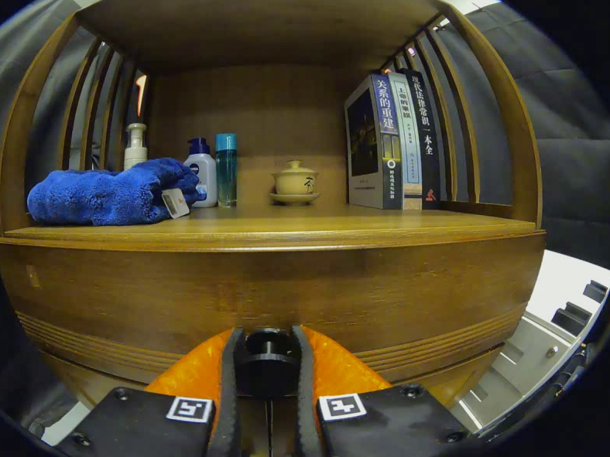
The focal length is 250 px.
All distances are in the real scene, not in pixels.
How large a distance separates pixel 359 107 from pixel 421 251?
353 millimetres

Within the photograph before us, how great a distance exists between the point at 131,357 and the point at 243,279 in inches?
5.03

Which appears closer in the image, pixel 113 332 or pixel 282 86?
pixel 113 332

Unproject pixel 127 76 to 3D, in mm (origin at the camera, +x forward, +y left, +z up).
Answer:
(307, 323, 345)

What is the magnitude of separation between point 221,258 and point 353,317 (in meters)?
0.095

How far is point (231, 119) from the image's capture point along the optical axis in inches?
18.34

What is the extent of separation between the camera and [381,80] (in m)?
0.319

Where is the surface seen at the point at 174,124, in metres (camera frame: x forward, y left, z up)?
(0.448, 0.270, 0.259)

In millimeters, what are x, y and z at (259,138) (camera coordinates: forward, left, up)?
(482, 87, 211)

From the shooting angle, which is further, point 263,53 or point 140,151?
point 263,53

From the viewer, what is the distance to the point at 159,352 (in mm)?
142

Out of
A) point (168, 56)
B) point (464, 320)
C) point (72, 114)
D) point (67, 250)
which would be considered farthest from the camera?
point (168, 56)

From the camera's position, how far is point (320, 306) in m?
0.152

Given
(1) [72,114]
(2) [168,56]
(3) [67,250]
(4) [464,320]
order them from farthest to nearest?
(2) [168,56] > (1) [72,114] > (4) [464,320] > (3) [67,250]

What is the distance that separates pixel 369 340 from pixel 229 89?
1.850 feet

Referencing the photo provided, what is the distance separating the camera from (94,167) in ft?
0.901

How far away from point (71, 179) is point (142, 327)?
0.570ft

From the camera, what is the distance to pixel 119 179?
6.73 inches

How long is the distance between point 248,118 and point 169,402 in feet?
1.755

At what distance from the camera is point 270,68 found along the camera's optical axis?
17.98 inches

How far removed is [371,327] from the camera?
15.9 centimetres

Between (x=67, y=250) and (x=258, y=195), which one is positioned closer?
(x=67, y=250)

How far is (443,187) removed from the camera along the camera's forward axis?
0.349 m
